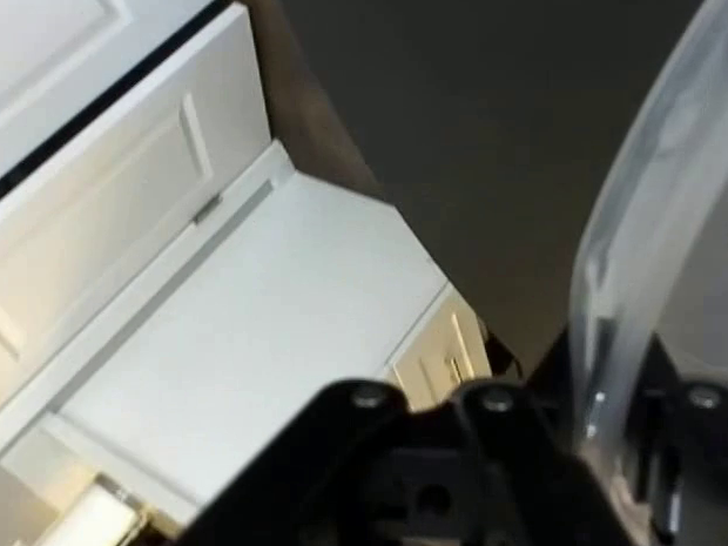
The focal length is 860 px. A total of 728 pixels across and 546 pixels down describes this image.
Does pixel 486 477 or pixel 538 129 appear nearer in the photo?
pixel 486 477

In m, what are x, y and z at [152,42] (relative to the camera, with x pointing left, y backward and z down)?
(0.420, -1.786, -0.461)

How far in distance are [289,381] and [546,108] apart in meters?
1.502

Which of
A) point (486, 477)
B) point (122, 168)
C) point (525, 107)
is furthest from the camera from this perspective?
point (122, 168)

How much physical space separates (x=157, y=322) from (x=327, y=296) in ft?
1.282

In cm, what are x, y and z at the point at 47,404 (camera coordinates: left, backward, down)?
(67.0, -190.8, 28.2)

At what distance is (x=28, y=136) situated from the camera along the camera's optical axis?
1.635 metres

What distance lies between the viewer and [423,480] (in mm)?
112

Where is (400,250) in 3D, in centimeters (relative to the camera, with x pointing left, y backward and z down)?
(-9.0, -203.9, -5.3)

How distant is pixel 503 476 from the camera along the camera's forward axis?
0.106m

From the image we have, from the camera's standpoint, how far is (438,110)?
0.472m

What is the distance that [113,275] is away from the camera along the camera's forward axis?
1939 millimetres

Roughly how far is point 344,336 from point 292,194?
18.68 inches

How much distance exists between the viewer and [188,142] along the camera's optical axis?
6.355ft

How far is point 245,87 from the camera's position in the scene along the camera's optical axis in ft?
6.616

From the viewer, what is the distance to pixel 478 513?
0.381ft

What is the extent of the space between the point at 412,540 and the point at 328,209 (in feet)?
6.712

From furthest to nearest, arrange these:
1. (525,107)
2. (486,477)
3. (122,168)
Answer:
(122,168) → (525,107) → (486,477)

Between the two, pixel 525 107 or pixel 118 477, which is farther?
pixel 118 477

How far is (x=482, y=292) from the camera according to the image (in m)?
0.588

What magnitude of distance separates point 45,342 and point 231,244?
488 millimetres

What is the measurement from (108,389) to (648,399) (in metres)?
1.911

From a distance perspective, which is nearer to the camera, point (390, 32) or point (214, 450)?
point (390, 32)
